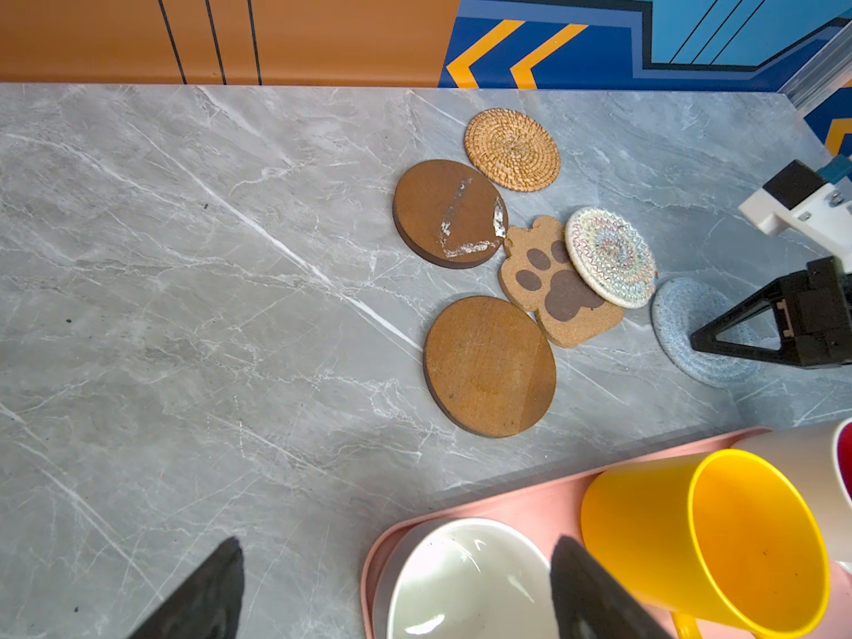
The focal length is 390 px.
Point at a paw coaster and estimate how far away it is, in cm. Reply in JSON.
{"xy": [550, 287], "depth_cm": 35.3}
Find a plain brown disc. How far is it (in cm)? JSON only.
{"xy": [489, 365], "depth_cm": 30.7}
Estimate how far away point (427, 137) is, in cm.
40.4
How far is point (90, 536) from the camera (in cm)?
23.0
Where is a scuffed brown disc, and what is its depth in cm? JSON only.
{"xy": [449, 212], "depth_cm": 35.6}
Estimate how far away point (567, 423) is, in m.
0.314
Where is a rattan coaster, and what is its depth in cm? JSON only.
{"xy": [512, 151], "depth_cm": 41.3}
